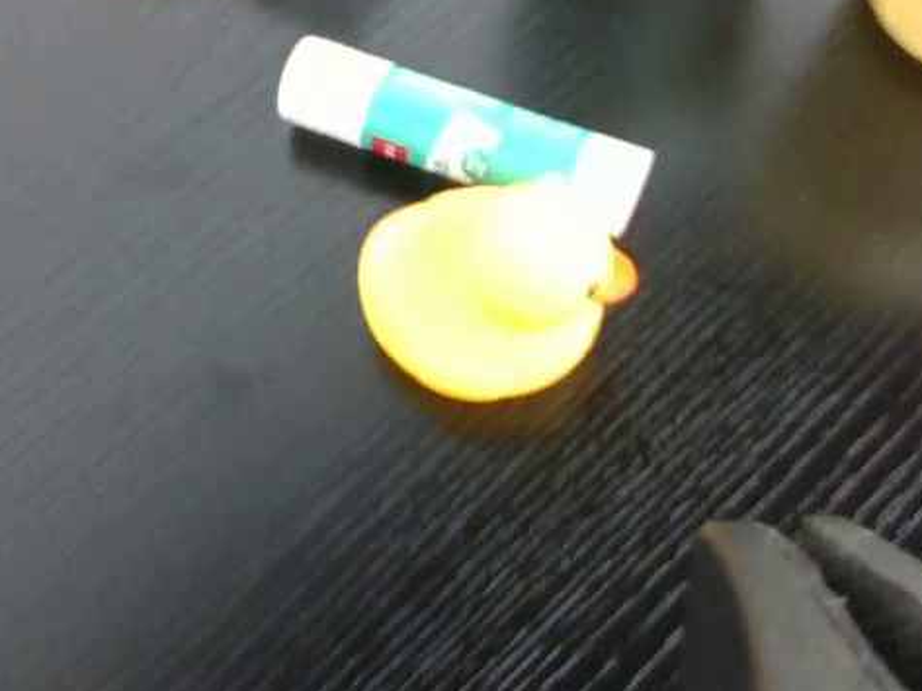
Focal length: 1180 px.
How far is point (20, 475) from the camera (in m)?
0.239
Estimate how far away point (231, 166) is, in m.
0.268
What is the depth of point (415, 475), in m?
0.230
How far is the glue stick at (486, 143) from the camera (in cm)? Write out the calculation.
Physical size ≈ 7.9 cm
Edges: (282, 73), (640, 196)
Size in the image = √((640 - 282)² + (196 - 73)²) = 379 px
Depth = focal length × physical size / size in the image = 1180 × 7.9 / 379 = 24.6 cm
